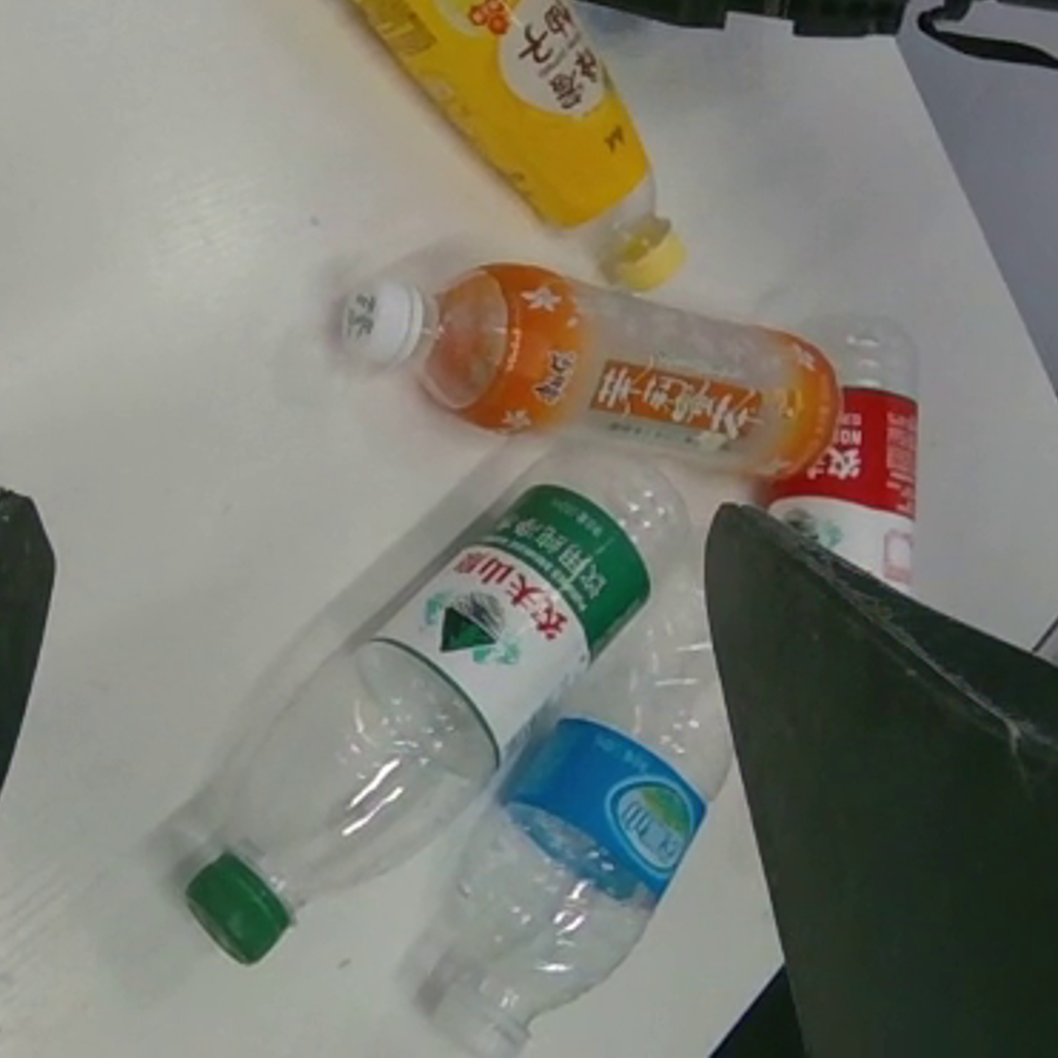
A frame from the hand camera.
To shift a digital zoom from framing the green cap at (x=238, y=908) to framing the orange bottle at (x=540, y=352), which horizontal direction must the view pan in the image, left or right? Right.
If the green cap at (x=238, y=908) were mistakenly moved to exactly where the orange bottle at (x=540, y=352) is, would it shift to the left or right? Right.
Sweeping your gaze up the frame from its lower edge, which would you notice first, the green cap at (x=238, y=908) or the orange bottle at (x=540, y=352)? The green cap.
